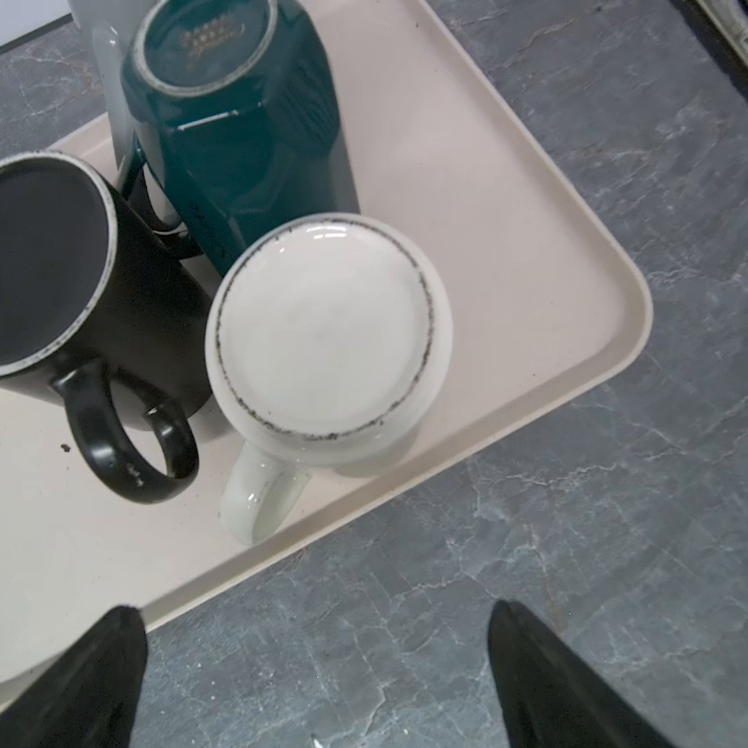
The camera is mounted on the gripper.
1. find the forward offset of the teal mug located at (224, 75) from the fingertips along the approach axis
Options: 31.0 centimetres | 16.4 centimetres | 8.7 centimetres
8.7 centimetres
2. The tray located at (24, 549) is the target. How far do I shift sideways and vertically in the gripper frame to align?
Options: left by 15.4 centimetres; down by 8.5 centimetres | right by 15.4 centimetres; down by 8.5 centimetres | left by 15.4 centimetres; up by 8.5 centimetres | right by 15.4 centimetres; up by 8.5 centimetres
left by 15.4 centimetres; down by 8.5 centimetres
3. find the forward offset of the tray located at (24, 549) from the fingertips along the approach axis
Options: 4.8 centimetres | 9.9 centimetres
9.9 centimetres
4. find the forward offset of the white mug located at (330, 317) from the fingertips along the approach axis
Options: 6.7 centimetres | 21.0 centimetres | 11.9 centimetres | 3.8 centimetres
6.7 centimetres
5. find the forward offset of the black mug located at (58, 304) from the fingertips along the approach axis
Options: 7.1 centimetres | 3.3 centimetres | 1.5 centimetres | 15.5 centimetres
7.1 centimetres
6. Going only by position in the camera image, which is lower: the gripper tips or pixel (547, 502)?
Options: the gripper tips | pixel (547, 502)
the gripper tips
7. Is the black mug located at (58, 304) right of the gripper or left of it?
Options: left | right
left
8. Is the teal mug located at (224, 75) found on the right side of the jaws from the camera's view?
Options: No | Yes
No
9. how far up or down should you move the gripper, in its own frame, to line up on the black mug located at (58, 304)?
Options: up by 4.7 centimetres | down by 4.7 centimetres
up by 4.7 centimetres
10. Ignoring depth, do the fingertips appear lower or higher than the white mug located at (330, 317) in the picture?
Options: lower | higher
lower
